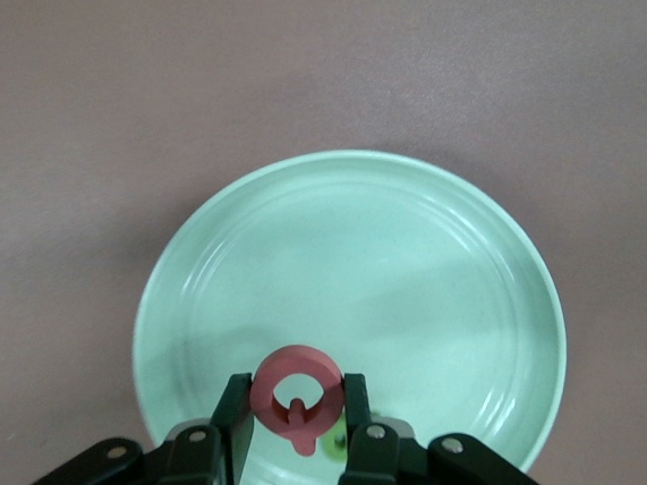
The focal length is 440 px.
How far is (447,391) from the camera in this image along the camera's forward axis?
0.222 metres

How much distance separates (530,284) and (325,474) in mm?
141

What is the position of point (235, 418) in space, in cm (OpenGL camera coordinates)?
(-2.6, -5.2, -13.0)

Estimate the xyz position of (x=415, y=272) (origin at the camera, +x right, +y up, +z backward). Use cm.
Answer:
(4.4, -1.4, -21.2)

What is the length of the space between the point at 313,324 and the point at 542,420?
11.6 centimetres

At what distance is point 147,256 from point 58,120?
0.078 m

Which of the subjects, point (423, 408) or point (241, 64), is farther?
point (423, 408)

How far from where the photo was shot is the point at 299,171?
192 millimetres

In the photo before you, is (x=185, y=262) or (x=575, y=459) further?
(x=575, y=459)

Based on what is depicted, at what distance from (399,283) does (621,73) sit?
14.1 cm

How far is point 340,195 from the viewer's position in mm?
205

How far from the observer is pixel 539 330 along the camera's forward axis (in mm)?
202

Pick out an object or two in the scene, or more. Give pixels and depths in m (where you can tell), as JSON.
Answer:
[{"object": "green plate", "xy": [436, 258], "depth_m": 0.210}, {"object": "pink letter", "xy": [297, 394]}]

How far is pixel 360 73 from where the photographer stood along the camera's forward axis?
202 mm

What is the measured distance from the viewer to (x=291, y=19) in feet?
0.651

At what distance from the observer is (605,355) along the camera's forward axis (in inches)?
8.70

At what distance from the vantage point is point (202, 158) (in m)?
0.211

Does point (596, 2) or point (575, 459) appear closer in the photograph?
point (596, 2)
